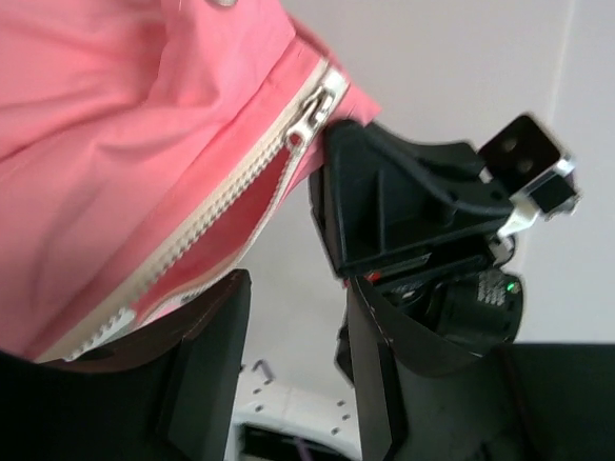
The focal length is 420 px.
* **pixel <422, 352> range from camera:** 0.076 m
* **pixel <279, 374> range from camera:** 0.894 m
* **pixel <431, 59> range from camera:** 0.639 m
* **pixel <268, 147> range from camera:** 0.142 m
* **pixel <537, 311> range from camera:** 0.705 m
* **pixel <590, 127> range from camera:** 0.598 m
